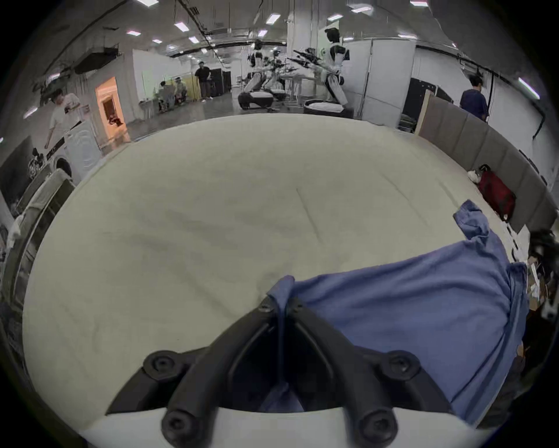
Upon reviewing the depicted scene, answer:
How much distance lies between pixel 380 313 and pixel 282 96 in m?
4.77

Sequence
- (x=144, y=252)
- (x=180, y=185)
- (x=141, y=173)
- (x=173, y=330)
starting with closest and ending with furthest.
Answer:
(x=173, y=330) → (x=144, y=252) → (x=180, y=185) → (x=141, y=173)

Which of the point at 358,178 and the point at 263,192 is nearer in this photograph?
the point at 263,192

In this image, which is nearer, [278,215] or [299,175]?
[278,215]

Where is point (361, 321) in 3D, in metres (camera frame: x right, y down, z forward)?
(0.079, 0.093, 0.129)

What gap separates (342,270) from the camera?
162mm

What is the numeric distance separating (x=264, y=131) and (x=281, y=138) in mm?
94

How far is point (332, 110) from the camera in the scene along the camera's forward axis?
1805mm

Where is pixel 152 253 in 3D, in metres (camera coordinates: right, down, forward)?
(-0.157, 0.035, 0.164)

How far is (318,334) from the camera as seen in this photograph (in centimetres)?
7.6

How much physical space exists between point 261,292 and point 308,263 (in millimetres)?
56

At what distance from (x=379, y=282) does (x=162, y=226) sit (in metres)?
0.28

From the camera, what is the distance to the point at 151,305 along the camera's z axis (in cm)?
12.3

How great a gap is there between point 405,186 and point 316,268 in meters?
0.30

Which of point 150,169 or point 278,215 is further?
point 150,169

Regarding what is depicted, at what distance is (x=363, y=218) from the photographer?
0.707 feet

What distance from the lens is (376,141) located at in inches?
19.20

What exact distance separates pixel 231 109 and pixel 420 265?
13.040 feet

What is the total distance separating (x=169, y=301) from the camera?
0.424 ft

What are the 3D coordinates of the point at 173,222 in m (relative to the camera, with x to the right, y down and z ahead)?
(-0.148, -0.004, 0.200)

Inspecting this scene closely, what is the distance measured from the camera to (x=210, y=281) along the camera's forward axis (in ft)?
0.49

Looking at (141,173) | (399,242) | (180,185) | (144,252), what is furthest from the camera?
(141,173)

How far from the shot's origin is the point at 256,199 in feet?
0.77
